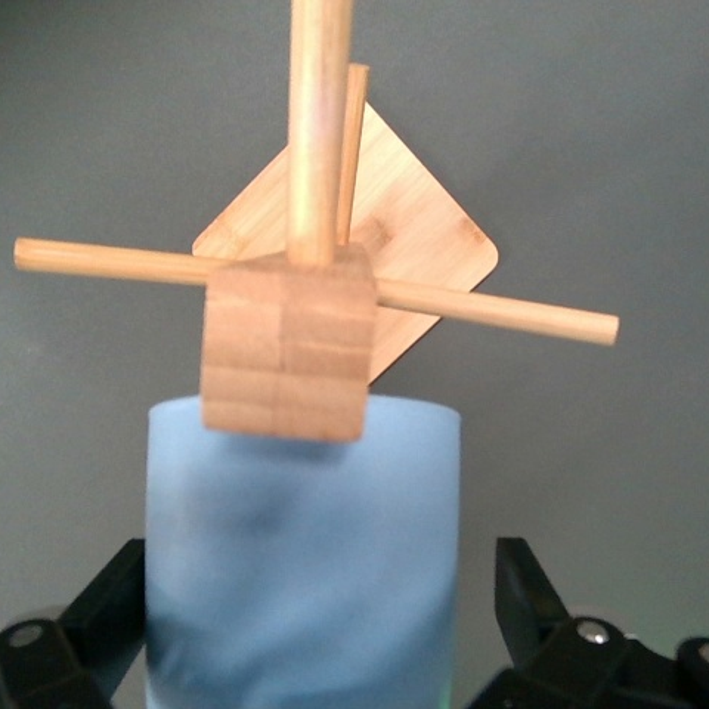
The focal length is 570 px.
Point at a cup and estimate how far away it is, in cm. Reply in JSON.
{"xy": [302, 557], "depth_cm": 11.9}
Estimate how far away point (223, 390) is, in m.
0.08
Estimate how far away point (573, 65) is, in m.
0.39
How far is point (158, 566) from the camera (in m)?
0.13
